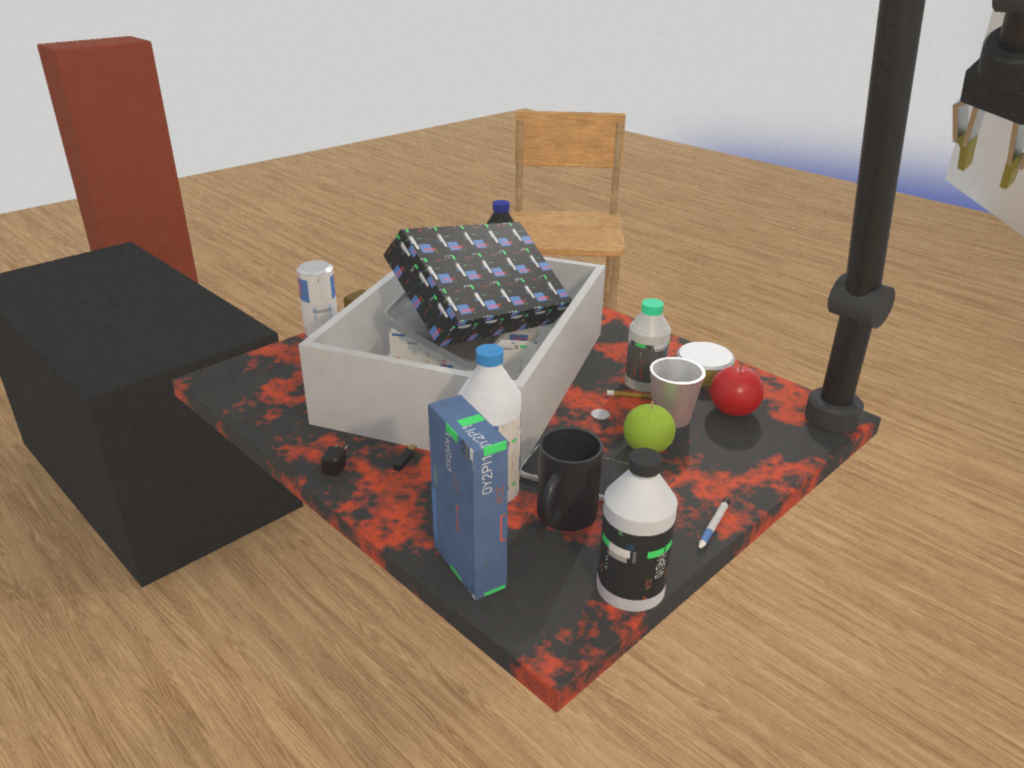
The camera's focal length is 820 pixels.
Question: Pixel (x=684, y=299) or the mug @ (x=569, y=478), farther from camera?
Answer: pixel (x=684, y=299)

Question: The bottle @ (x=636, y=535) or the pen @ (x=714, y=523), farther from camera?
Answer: the pen

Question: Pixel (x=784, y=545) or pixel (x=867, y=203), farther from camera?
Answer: pixel (x=784, y=545)

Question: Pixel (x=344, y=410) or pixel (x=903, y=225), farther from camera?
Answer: pixel (x=903, y=225)

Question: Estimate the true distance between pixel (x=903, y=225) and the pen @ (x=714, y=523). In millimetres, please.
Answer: about 4304 mm

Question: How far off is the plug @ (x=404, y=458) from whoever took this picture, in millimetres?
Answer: about 1014 mm

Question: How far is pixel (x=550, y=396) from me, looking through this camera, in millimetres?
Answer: about 1090 mm

